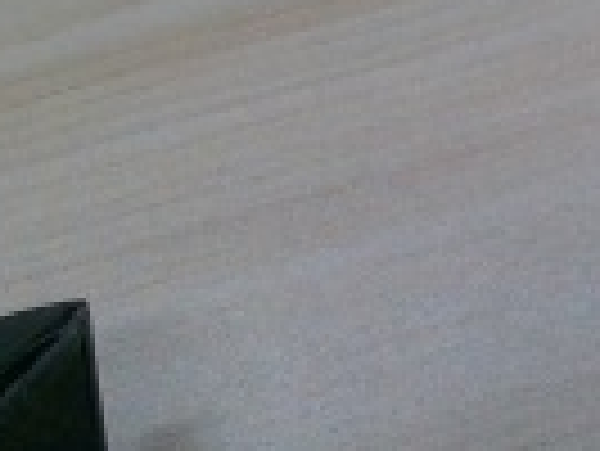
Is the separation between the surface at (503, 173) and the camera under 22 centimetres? yep
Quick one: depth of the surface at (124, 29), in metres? 0.14
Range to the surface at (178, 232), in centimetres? 12
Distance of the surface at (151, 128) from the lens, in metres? 0.13
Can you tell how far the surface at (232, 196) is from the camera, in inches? 5
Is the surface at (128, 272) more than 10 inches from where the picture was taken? nope
